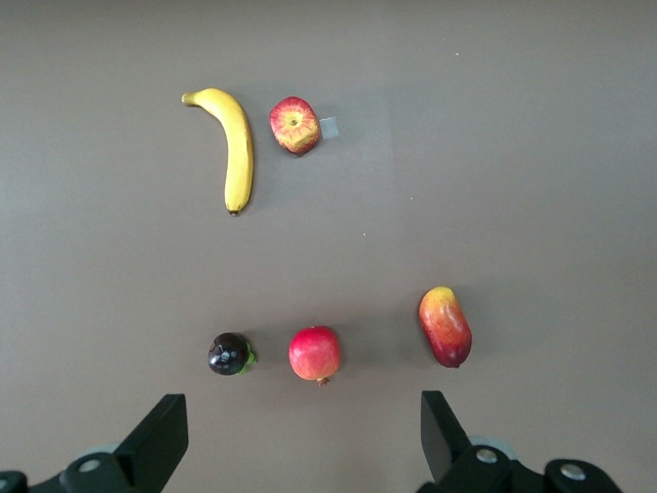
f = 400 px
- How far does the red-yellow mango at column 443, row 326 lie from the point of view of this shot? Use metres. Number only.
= 0.569
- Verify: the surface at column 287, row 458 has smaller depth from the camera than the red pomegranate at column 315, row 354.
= no
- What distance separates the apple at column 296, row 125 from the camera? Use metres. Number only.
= 0.535
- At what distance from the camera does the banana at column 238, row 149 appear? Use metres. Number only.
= 0.570
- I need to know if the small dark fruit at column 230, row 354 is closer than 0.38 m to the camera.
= no
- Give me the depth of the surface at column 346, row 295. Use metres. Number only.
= 0.620
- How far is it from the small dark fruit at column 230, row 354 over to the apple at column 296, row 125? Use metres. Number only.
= 0.338
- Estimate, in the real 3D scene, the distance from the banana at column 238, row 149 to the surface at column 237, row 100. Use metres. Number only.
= 0.084
